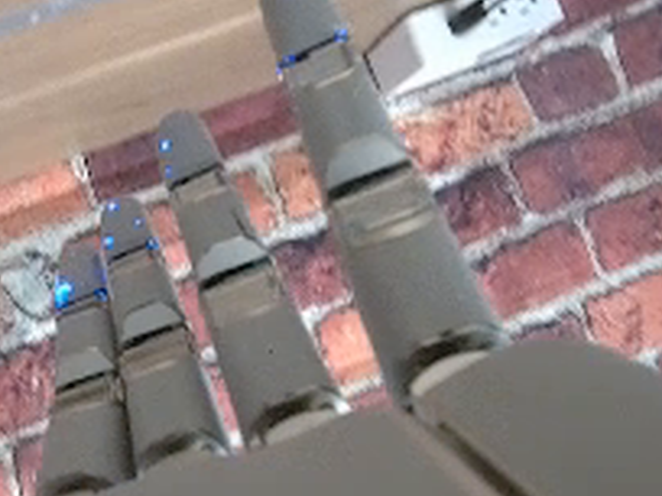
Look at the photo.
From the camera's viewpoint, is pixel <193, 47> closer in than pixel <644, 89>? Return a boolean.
True
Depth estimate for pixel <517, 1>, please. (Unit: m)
0.738 m
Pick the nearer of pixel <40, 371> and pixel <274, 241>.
Pixel <40, 371>
